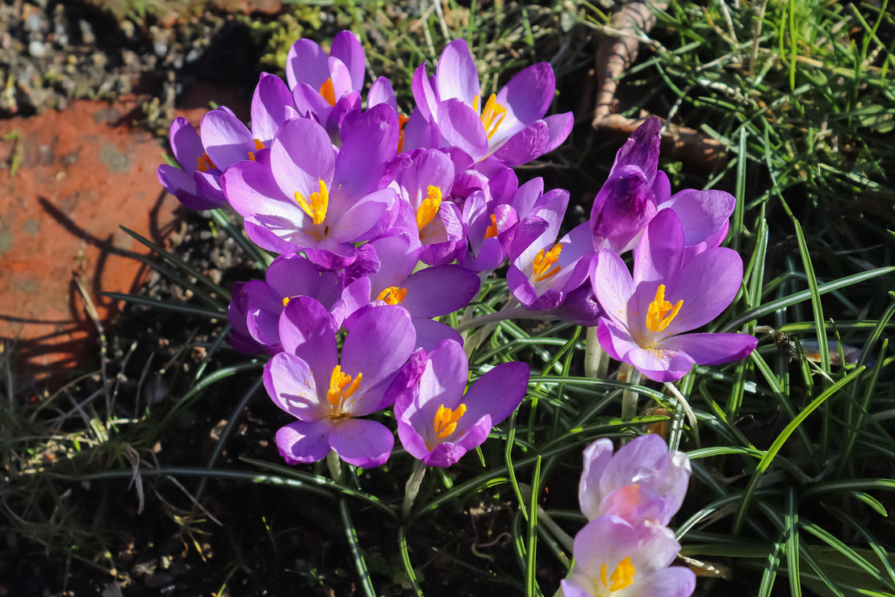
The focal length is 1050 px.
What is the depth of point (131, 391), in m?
0.455
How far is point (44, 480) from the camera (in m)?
0.423
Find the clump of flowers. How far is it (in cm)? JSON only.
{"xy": [431, 258], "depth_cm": 32.2}
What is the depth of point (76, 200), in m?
0.493
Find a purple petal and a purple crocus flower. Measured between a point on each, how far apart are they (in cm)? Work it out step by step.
Purple petal: at (712, 346), depth: about 31.3 cm
Purple crocus flower: at (317, 188), depth: about 33.7 cm
Gap in the image plane: about 13.0 cm
Depth gap = 33.7 - 31.3 = 2.4 cm
Straight-line distance = sqrt(gap in the image plane^2 + depth gap^2) = sqrt(13.0^2 + 2.4^2) = 13.2 cm
